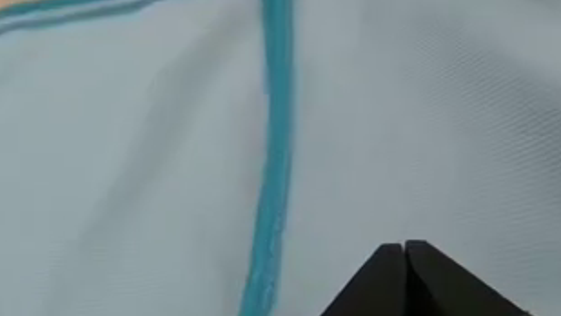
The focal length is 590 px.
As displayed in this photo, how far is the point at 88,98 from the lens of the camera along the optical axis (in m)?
0.20

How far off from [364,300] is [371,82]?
10.0cm

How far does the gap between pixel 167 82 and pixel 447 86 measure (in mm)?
91

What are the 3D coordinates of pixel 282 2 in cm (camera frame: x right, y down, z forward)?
(0.1, -5.2, 19.9)

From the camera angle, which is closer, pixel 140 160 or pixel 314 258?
pixel 314 258

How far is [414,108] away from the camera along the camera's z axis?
0.16m

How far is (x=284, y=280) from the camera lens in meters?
0.14

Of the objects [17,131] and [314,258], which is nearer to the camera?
[314,258]

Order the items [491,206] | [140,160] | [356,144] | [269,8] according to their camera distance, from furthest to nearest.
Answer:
[269,8], [140,160], [356,144], [491,206]

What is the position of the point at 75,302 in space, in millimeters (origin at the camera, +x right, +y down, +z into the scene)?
(-51, 36, 152)

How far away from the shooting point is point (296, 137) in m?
0.16

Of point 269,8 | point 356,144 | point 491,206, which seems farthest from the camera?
point 269,8

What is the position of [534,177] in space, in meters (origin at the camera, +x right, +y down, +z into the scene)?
(0.061, 0.005, 0.135)

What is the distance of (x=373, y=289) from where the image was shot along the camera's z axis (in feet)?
0.27

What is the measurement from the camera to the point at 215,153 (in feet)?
0.56

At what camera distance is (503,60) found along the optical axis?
0.510 feet

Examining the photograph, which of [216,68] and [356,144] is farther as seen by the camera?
[216,68]

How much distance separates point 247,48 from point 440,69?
65mm

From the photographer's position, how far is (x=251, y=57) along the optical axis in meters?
0.19

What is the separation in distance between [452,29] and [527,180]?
5.6 centimetres

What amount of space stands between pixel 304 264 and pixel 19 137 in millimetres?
113

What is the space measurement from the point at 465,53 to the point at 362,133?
0.125 ft

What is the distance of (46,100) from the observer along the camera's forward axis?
20.9 cm
